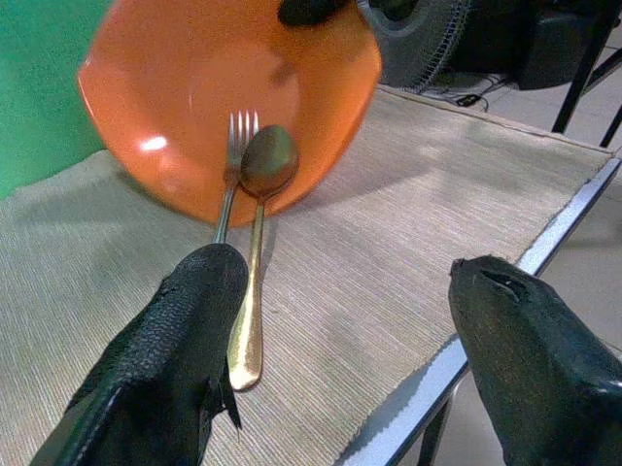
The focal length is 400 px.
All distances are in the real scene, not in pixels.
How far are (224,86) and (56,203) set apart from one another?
0.169m

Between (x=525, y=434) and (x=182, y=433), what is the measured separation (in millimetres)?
60

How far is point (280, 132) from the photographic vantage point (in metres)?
0.281

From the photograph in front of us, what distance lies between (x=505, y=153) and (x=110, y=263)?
0.300 metres

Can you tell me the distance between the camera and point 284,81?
30.3 centimetres

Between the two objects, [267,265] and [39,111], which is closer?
[267,265]

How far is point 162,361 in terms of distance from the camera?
0.199 ft

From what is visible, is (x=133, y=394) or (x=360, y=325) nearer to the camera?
(x=133, y=394)

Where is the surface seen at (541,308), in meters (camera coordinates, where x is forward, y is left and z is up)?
(0.071, -0.042, -0.014)

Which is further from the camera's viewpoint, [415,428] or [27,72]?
[27,72]

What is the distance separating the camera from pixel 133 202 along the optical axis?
31.3 cm

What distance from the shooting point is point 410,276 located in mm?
234

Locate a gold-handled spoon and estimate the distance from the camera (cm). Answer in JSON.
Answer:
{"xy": [255, 254], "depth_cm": 24.4}

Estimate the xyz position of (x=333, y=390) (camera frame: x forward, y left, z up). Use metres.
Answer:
(0.193, -0.011, -0.077)

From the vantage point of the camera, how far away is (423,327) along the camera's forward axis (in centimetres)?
21.1

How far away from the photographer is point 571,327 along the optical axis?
0.067 meters

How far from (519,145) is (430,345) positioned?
0.634 ft

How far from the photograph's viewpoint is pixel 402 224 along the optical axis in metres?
0.262
